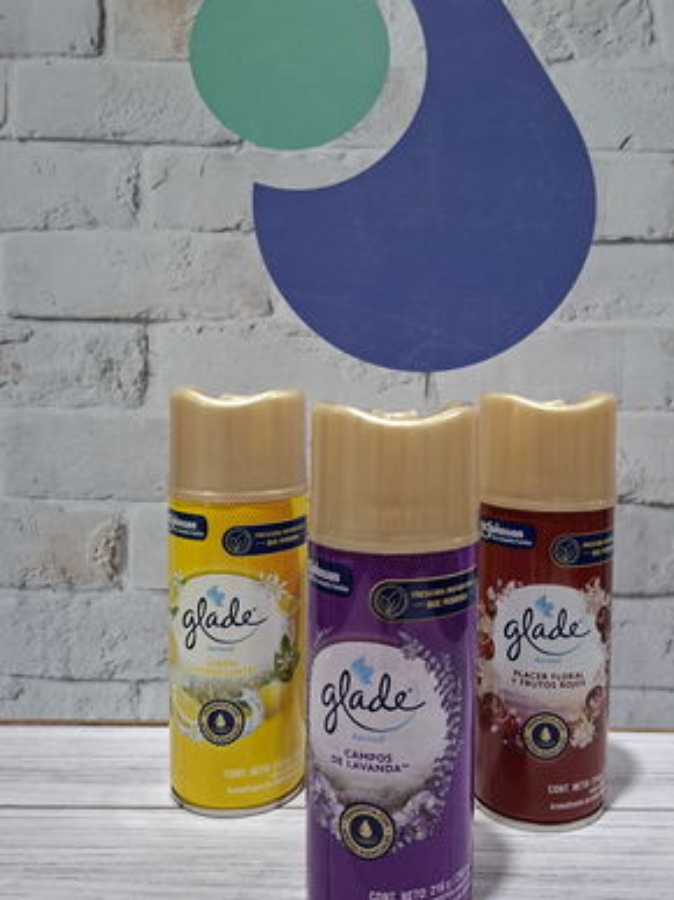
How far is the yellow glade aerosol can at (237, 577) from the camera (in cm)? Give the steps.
Opposite edges: (237, 395), (237, 814)
True size: about 18.6 cm
Apparent size = 814 - 395 = 419 px
Focal length: about 820 px
Depth = focal length * true size / apparent size = 820 * 18.6 / 419 = 36.4 cm
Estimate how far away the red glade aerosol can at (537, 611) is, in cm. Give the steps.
Opposite edges: (547, 403), (545, 827)
True size: about 18.5 cm
Apparent size = sqrt((547 - 545)^2 + (827 - 403)^2) = 424 px
Depth = focal length * true size / apparent size = 820 * 18.5 / 424 = 35.8 cm
